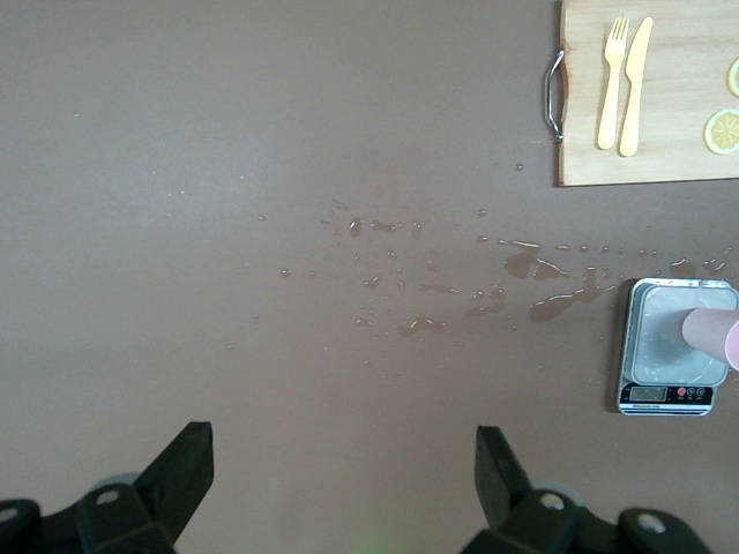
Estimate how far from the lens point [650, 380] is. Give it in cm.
About 62.6 cm.
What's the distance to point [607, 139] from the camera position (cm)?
Close to 58.8 cm.
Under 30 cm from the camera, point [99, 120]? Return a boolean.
False
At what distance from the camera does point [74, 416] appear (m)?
The depth is 0.633 m.
